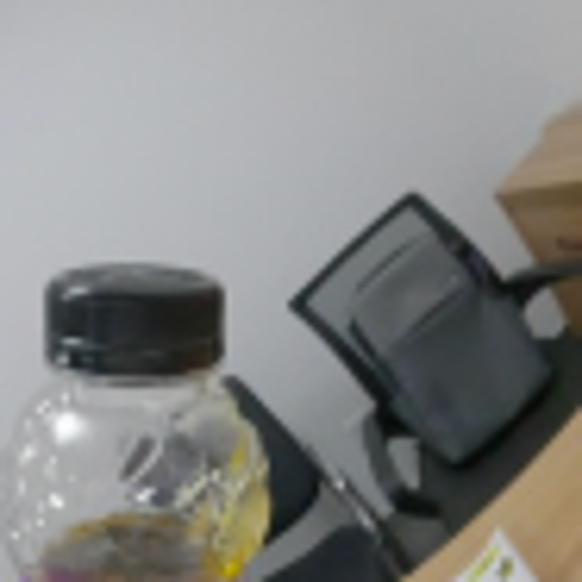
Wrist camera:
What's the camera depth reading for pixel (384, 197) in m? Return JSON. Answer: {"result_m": 1.6}
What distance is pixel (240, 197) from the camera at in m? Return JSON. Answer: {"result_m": 1.5}
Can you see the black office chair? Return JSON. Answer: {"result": true}
